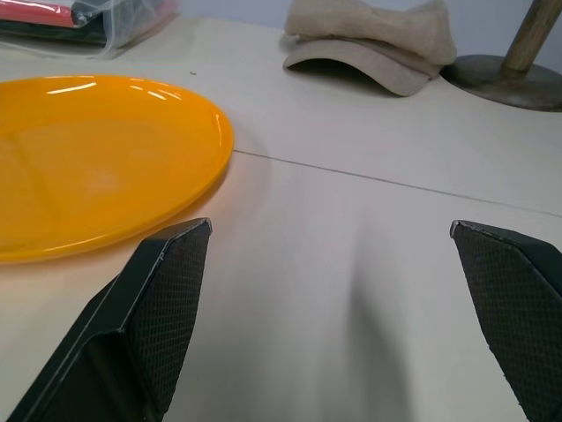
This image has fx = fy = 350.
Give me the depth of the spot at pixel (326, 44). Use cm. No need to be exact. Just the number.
39
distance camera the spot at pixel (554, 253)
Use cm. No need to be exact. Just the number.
7
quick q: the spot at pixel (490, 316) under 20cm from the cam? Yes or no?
Yes.
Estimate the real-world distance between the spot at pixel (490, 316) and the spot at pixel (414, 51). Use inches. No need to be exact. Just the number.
15
